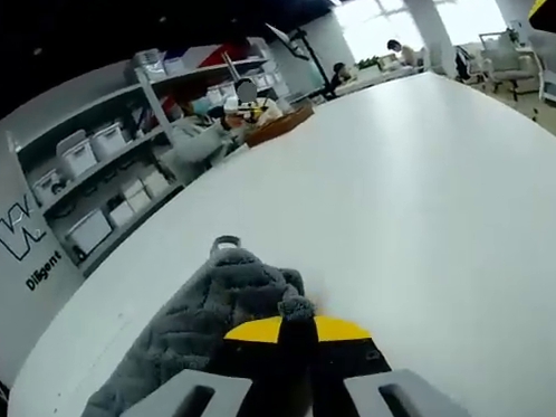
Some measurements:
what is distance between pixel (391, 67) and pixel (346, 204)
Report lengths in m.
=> Best guess: 3.33 meters.
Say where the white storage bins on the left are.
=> The white bins are on the shelves against the wall.
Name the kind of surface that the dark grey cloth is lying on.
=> a white tabletop
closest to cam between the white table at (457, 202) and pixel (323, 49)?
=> Closer: the white table at (457, 202)
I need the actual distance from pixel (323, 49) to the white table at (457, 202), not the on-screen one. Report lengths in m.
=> About 6.06 meters.
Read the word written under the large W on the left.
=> Diligent
